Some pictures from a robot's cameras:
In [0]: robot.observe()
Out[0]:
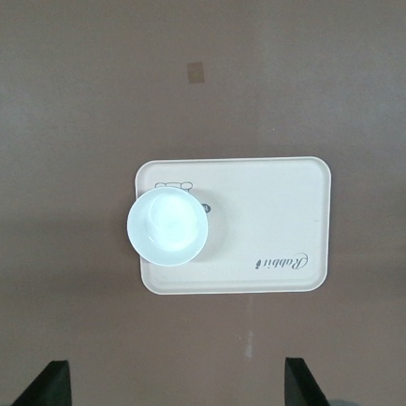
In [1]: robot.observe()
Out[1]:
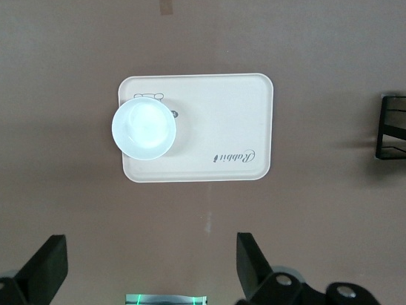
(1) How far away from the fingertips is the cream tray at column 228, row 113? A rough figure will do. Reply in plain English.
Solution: Measured from the fingertips, the cream tray at column 228, row 113 is 45 cm away.
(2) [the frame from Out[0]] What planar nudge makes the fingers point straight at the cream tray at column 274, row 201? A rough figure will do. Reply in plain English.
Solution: Before approaching the cream tray at column 274, row 201, the arm must first move 13 cm to the right and 7 cm up.
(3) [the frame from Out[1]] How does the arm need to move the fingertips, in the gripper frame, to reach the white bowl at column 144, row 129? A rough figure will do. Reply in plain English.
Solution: In the tool frame, the white bowl at column 144, row 129 is offset from the fingertips by 4 cm to the left, 3 cm up and 41 cm forward.
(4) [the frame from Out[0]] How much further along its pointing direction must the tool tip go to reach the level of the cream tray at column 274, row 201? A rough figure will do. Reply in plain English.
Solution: For the fingertips to be even with the cream tray at column 274, row 201, the arm must advance 42 cm.
